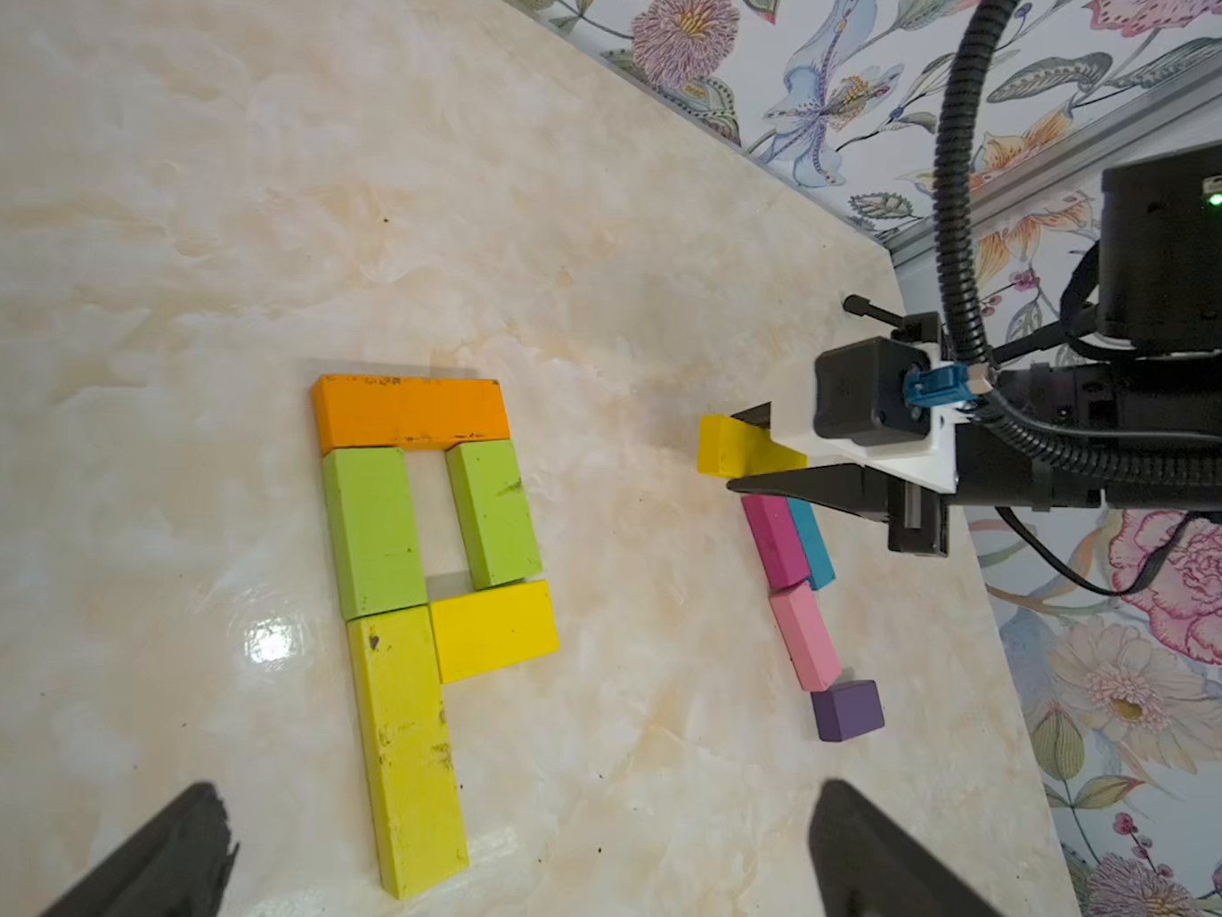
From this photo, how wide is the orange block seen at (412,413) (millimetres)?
The orange block seen at (412,413): about 29 mm.

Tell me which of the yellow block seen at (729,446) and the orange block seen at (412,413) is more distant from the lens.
The yellow block, it's more distant.

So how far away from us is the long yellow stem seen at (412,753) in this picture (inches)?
8.4 in from the camera.

